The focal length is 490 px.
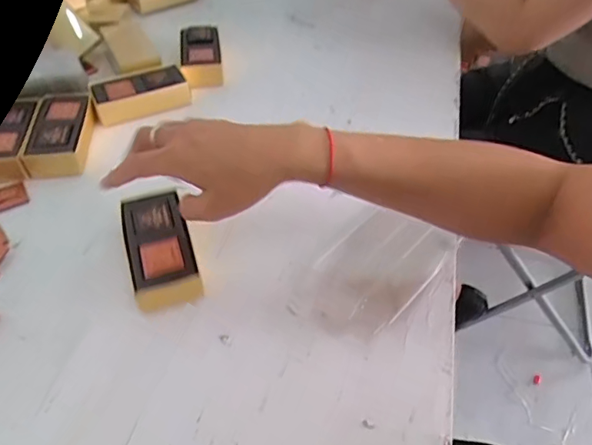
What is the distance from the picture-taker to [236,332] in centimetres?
40.9

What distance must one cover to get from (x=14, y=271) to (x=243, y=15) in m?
0.55

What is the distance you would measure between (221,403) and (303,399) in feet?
0.20

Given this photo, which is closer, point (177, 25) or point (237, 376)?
point (237, 376)

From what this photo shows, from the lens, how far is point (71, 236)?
0.49 meters

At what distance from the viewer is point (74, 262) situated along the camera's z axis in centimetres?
46.6

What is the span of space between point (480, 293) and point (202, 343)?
84.2 centimetres

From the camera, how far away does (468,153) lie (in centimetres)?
36.2

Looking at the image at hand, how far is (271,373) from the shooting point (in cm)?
38.5

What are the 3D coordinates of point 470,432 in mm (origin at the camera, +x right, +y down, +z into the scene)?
(397, 475, 1123)

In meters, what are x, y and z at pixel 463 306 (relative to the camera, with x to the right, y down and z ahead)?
(0.376, 0.189, 1.113)

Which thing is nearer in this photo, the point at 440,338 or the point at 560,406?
the point at 440,338

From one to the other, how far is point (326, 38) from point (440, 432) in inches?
23.58

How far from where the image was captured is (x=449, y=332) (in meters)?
0.41

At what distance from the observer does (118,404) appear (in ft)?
1.22

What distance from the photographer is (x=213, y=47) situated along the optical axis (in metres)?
0.69

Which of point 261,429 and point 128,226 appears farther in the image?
point 128,226

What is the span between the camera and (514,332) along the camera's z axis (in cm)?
128.0

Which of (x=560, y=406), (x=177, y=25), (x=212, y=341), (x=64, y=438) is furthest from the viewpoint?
(x=560, y=406)

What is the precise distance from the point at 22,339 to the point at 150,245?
4.99 inches

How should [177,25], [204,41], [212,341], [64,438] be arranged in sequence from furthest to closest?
1. [177,25]
2. [204,41]
3. [212,341]
4. [64,438]

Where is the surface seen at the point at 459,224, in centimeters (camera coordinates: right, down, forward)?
(12.5, 0.1, 37.9)

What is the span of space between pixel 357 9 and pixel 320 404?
782mm
